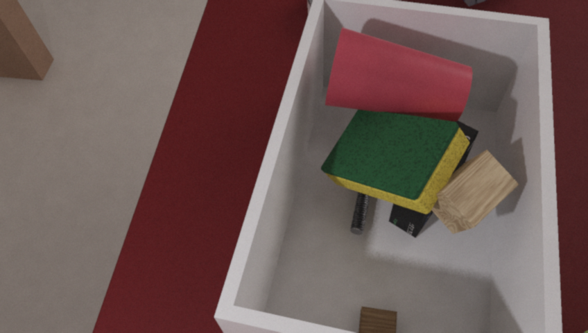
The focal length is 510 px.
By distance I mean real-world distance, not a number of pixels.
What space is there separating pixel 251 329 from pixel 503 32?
325 millimetres

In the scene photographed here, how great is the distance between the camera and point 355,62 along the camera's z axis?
398mm

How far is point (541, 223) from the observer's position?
332 mm

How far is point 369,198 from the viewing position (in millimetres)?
467

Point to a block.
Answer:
(473,193)

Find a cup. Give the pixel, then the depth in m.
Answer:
(396, 79), 0.399 m

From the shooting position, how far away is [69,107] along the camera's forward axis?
1.558 metres

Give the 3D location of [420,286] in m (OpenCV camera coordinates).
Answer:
(0.107, 0.102, 0.431)

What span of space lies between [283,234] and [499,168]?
0.189 metres

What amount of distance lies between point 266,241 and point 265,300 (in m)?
0.069

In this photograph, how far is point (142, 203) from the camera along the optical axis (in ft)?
1.604

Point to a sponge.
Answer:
(396, 157)

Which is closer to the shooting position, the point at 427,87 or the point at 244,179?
the point at 427,87

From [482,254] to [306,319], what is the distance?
16.2 cm

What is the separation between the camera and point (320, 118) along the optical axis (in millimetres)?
531

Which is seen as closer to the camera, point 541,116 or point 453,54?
point 541,116

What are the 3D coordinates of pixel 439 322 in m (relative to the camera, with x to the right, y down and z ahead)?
(0.119, 0.126, 0.415)

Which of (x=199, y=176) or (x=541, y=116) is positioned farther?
(x=199, y=176)

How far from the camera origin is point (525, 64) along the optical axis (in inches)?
17.36

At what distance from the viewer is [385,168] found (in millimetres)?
387
